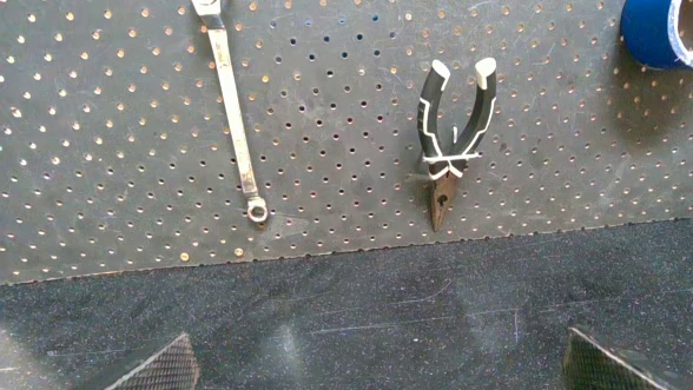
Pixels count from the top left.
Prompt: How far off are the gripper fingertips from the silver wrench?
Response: 10.8 in

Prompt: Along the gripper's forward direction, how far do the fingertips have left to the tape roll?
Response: 9.6 in

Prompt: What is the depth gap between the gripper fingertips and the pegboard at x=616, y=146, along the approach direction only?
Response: 11.5 in

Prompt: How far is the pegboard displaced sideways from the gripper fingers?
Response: right by 8.5 in

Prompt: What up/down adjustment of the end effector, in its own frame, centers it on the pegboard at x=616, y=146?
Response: down by 1.2 in

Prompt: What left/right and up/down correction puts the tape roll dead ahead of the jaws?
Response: right by 8.0 in, up by 2.5 in

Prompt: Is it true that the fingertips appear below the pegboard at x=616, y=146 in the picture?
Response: yes

